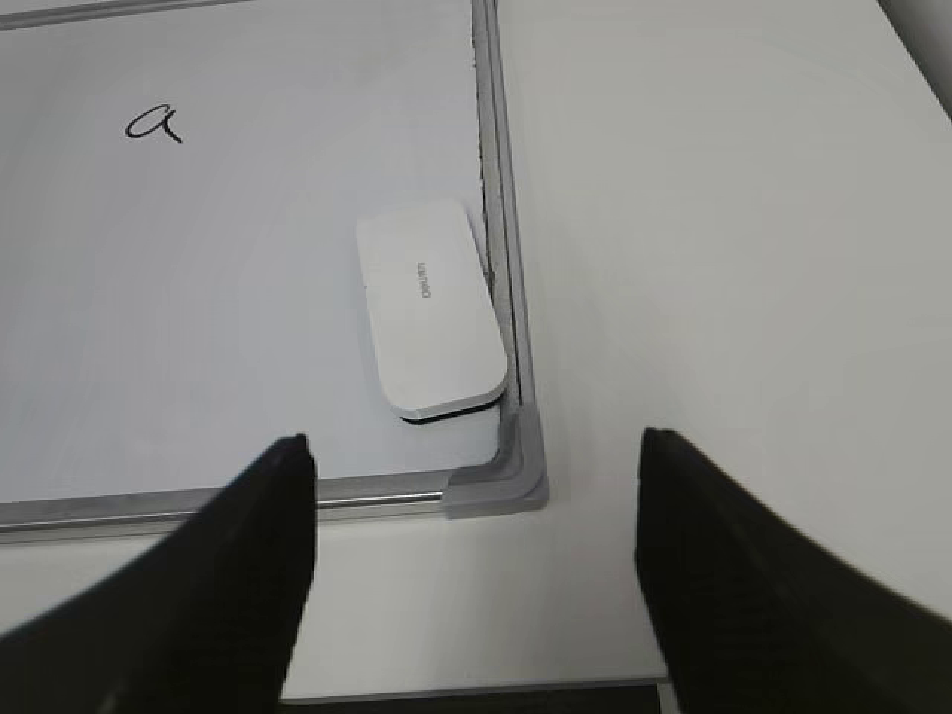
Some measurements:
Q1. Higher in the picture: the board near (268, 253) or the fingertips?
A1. The board near (268, 253) is higher in the picture.

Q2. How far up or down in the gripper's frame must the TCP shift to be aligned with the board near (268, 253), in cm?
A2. It's 6.5 cm down.

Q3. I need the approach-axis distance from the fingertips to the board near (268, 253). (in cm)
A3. 31.8 cm more.

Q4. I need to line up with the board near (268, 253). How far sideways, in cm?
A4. Close to 11.5 cm to the left.

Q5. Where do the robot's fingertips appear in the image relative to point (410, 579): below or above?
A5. The robot's fingertips appear above point (410, 579) in the image.

